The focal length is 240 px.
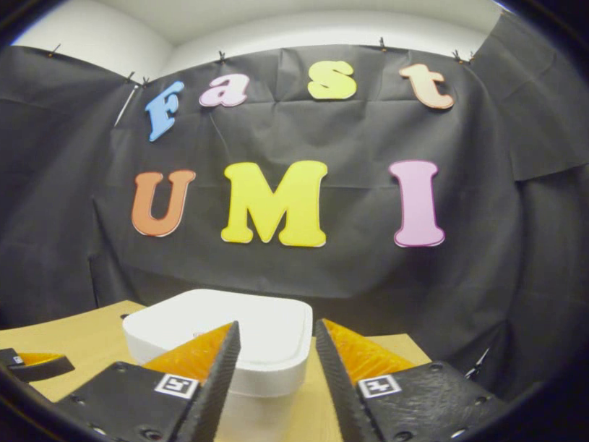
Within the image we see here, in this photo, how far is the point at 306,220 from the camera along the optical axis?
698mm

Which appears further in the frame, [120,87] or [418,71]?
[120,87]

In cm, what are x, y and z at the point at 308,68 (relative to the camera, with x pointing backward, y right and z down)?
(-75.4, 7.0, -71.0)

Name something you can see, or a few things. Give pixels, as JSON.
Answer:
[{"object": "closed bin lid", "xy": [249, 329]}]

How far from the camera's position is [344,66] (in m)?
0.720

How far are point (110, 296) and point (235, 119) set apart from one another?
1060mm

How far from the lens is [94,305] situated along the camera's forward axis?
728 mm

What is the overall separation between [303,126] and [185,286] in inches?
30.02

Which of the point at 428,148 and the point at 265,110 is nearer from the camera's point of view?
the point at 428,148

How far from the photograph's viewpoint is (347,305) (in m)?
0.657

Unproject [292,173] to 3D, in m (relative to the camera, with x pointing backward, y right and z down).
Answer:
(-0.717, -0.006, -0.169)

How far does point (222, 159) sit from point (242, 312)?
62.5cm

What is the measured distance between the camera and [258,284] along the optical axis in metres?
0.704

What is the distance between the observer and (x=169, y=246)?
29.75 inches

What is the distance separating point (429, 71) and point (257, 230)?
988mm

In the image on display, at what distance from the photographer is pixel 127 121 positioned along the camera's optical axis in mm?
869

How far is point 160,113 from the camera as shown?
847mm

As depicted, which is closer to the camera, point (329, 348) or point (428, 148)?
point (329, 348)
